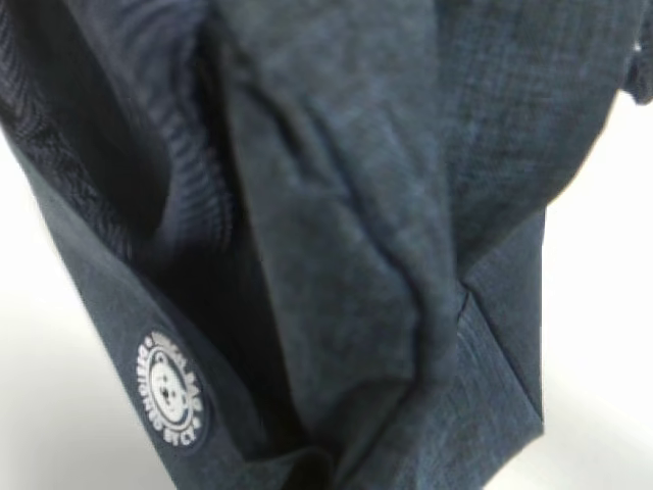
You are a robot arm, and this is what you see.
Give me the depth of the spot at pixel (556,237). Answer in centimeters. 27.3 cm.
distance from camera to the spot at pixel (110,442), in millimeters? Looks like 217 mm.
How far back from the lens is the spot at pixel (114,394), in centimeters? Somewhere near 22.4 cm.
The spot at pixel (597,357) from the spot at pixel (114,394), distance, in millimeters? It comes to 228 mm.
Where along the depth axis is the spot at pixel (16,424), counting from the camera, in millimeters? I'd say 217 mm.
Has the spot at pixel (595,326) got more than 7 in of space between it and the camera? yes
